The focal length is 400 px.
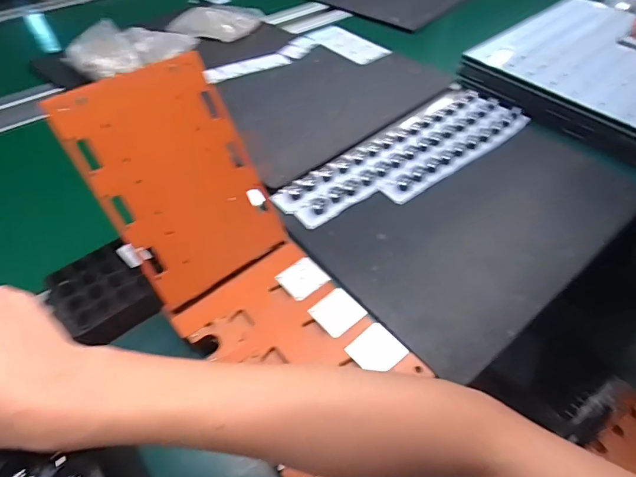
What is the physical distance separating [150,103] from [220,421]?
32.4 cm

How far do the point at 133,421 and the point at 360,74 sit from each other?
78.2 cm

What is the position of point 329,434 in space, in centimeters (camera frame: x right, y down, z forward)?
(0.7, 11.2, 23.0)

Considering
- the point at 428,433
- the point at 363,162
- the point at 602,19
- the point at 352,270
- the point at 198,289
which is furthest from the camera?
the point at 602,19

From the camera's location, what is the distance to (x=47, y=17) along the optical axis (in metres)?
1.109

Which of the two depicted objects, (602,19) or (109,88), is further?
(602,19)

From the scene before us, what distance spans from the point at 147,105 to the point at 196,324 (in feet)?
0.759

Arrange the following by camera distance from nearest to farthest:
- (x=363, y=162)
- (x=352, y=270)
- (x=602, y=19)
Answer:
(x=352, y=270) → (x=363, y=162) → (x=602, y=19)

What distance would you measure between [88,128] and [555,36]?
907mm

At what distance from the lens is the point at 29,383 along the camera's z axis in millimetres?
218

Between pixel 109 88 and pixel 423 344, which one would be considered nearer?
pixel 109 88

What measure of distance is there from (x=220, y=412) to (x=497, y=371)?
2.993 feet

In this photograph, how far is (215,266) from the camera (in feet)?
1.515

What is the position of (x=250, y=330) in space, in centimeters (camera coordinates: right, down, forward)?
(-7.3, 9.9, 43.5)

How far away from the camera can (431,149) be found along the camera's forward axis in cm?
67.6

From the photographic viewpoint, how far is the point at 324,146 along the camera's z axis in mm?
672

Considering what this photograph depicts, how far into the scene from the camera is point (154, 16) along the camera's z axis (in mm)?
1216

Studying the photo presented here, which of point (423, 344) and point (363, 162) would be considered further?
point (363, 162)

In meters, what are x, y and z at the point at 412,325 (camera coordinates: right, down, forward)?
(0.112, 0.103, 0.480)

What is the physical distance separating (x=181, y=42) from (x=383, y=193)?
2.005 ft

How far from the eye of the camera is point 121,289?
46.5cm

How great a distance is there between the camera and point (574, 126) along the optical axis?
27.29 inches

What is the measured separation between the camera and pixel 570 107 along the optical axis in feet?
2.224
